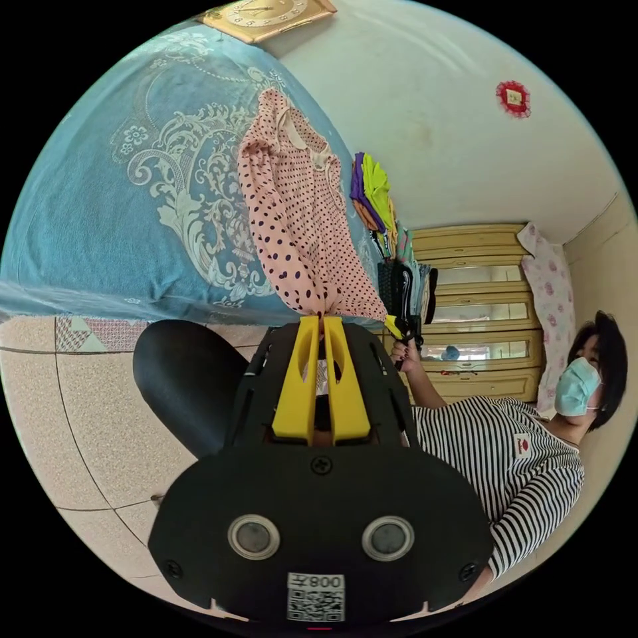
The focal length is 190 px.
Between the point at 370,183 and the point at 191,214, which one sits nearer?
the point at 191,214

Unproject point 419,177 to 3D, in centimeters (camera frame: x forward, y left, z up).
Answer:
(104.1, -75.4, 111.5)

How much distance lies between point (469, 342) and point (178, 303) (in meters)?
2.15

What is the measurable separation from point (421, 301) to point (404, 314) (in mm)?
146

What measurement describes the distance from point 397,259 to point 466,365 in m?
1.27

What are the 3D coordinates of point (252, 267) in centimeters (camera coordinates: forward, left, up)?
(29.2, 11.5, 9.4)

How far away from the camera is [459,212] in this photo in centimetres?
134.6

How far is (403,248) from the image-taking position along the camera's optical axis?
1374mm

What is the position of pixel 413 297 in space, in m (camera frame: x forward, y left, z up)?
(1.138, -0.608, 0.174)

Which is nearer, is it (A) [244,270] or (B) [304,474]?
(B) [304,474]

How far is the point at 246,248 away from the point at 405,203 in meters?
1.73

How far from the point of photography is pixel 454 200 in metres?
1.20

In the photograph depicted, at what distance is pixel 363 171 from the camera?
80.6 cm

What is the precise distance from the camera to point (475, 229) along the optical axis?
56.60 inches

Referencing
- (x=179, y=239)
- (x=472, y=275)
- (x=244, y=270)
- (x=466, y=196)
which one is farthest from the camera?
(x=472, y=275)

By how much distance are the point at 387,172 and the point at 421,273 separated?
0.80 meters

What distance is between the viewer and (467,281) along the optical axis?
1519 mm

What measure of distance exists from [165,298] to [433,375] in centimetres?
210.6

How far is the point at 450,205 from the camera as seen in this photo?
1.28 meters

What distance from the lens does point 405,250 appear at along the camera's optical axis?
141.5 cm

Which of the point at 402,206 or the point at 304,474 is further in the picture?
the point at 402,206

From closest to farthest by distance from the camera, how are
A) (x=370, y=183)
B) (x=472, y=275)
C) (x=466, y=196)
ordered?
(x=370, y=183)
(x=466, y=196)
(x=472, y=275)

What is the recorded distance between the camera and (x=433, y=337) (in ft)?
5.62
